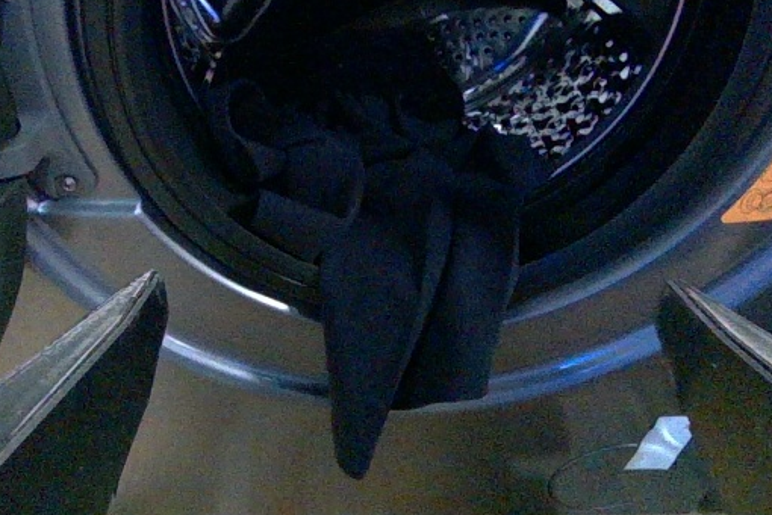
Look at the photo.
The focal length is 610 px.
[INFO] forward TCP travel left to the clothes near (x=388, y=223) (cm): 26.6
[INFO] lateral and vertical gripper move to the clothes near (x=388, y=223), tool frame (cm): right 1.7; down 16.3
